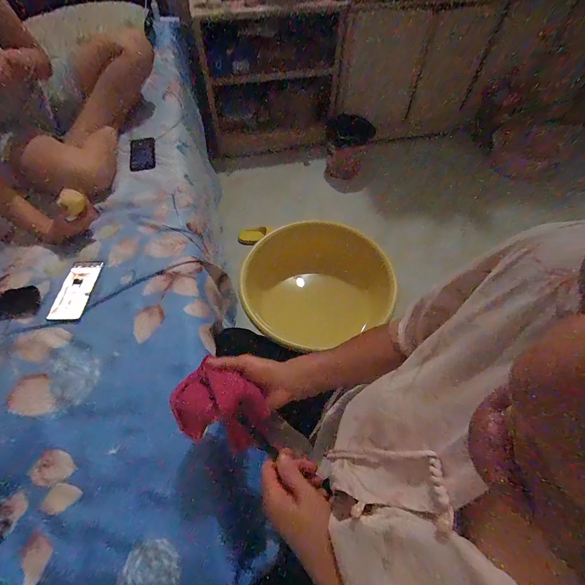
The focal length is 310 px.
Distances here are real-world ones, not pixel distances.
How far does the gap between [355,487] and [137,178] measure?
1002mm

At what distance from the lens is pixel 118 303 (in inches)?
27.57

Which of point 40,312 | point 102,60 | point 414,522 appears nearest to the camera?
point 414,522

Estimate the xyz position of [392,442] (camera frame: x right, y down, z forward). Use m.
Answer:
(0.098, 0.147, 0.304)

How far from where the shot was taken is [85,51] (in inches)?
37.15

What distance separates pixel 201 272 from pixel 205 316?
5.62 inches

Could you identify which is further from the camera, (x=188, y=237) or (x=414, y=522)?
(x=188, y=237)

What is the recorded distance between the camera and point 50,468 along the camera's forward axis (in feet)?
1.671

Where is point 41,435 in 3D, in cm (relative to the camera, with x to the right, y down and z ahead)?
(-43.4, 24.7, 53.5)

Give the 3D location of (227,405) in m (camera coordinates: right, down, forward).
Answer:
(-0.094, 0.163, 0.451)

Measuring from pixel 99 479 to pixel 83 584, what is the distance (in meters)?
0.129

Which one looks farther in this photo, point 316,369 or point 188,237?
point 188,237

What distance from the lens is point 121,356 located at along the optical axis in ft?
2.045

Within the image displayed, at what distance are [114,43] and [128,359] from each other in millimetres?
976

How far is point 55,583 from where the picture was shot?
41.6cm

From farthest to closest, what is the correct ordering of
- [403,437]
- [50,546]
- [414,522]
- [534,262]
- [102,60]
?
[102,60]
[50,546]
[403,437]
[414,522]
[534,262]

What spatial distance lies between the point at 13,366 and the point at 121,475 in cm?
32.6

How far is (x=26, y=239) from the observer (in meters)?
0.799

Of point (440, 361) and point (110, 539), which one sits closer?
point (440, 361)

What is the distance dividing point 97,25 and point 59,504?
1176mm

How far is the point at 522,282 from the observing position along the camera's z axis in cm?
23.3

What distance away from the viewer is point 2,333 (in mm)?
653

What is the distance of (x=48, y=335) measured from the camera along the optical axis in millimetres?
652
